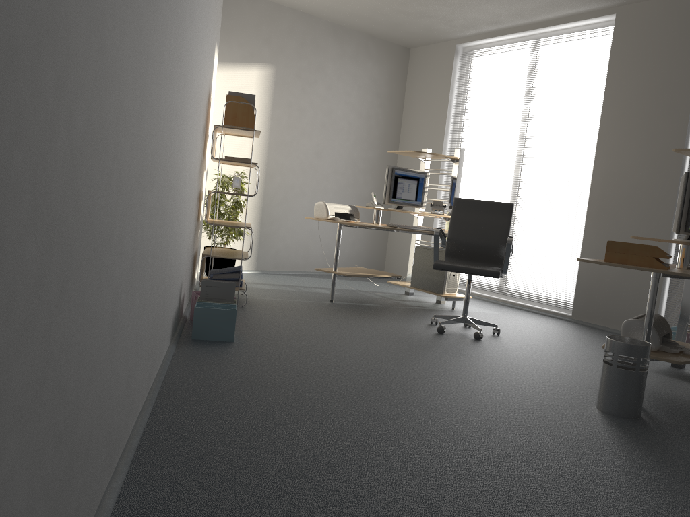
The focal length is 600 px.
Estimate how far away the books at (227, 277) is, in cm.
493.0
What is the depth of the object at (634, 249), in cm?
329.2
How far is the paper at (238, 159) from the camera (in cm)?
495.0
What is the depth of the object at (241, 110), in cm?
475.8
